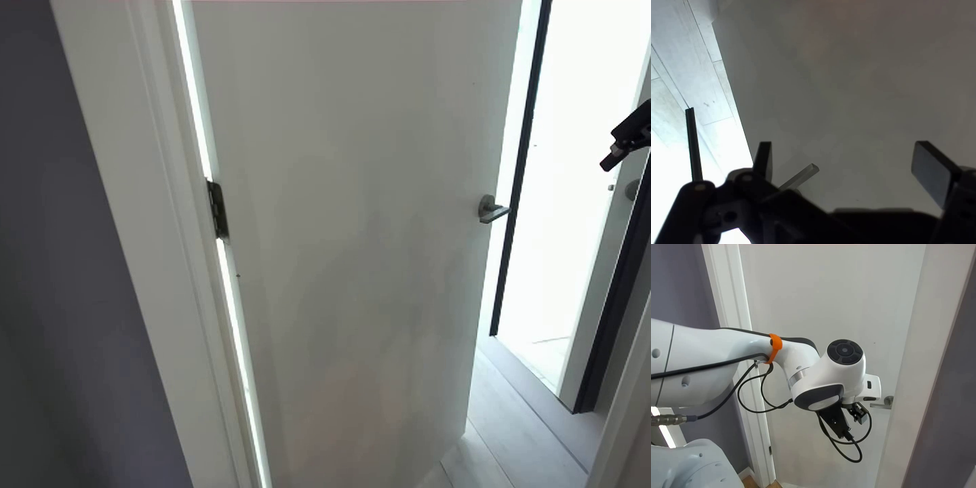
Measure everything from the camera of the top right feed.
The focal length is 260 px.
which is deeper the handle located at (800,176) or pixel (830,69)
Pixel (830,69) is the more distant one.
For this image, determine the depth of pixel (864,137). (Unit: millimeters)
Pixel (864,137) sits about 451 mm away.
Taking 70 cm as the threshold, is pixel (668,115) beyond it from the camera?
yes
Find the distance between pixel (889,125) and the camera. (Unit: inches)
16.9 in from the camera.
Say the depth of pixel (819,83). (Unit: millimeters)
Close to 531 mm.
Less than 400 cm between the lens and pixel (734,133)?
yes
